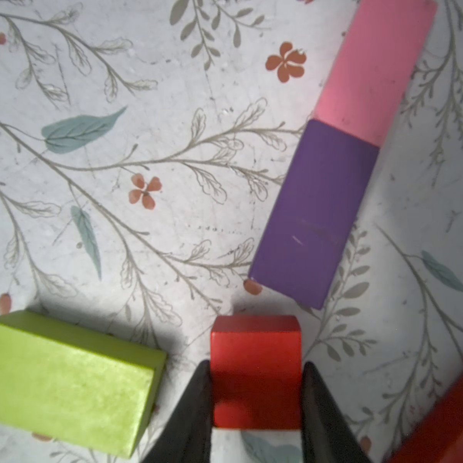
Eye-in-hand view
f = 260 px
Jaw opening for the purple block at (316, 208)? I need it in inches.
1.1 in
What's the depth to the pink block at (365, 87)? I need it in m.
0.096 m
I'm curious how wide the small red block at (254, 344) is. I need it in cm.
2.9 cm
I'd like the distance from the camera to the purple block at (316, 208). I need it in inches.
3.7 in
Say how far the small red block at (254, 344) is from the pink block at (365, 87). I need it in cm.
9.3 cm
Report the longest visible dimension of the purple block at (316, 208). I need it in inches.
2.3 in
